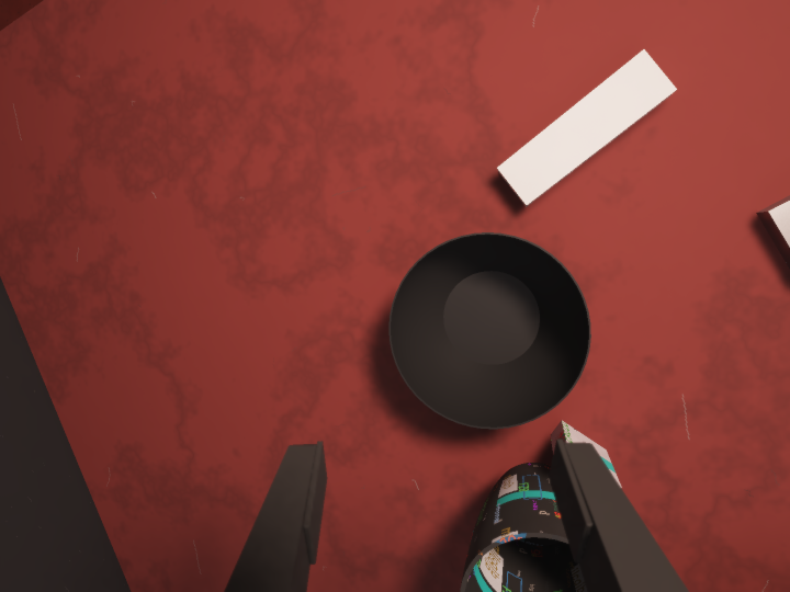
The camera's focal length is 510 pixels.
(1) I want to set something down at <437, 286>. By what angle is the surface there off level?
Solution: Approximately 55 deg
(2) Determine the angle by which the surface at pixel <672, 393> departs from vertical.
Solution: Approximately 90 deg
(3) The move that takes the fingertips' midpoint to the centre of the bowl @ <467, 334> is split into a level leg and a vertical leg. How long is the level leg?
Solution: Approximately 3 mm
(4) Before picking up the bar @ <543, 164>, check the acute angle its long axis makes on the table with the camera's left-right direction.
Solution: Approximately 38 deg
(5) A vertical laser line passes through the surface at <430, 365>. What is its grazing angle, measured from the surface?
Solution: Approximately 27 deg
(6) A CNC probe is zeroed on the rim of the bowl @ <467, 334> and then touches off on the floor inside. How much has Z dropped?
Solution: Approximately 55 mm
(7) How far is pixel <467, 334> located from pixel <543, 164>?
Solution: Approximately 122 mm
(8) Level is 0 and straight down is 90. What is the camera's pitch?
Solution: Approximately 75 deg
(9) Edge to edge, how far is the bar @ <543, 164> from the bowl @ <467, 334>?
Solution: Approximately 30 mm
